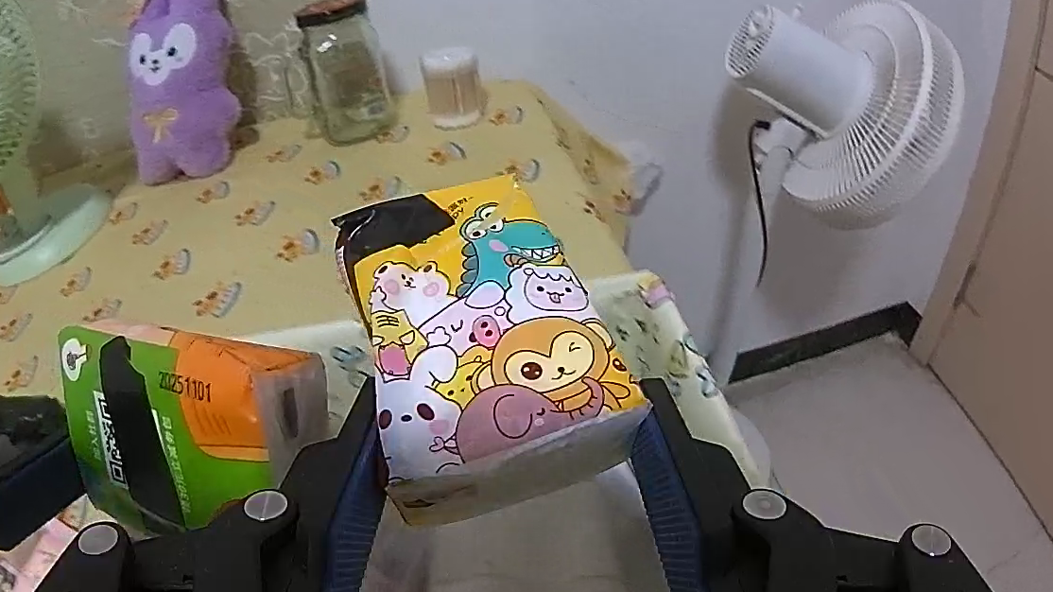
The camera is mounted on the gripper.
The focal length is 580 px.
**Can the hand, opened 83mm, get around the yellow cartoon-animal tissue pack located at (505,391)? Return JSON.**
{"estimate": true}

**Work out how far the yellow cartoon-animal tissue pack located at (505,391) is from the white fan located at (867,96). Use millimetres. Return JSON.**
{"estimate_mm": 613}

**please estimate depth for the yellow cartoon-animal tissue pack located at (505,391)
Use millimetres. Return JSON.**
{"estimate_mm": 102}

